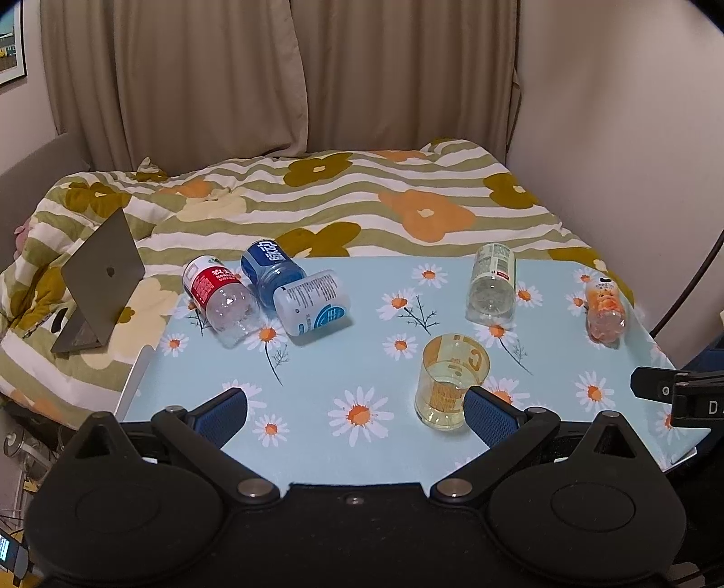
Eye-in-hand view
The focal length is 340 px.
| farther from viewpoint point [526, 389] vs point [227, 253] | Point [227, 253]. |
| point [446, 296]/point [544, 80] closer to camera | Point [446, 296]. |
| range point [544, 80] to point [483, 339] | 1196 mm. |
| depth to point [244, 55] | 970 mm. |
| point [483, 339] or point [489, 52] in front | Point [483, 339]. |
